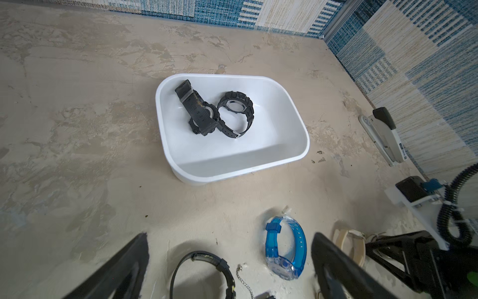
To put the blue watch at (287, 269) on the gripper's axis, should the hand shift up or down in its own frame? Down.
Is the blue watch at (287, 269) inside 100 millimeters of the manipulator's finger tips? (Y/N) N.
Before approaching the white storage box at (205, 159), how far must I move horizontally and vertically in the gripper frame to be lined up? Left: 43 millimeters, down: 56 millimeters.
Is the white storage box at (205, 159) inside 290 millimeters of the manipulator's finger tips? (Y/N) Y.
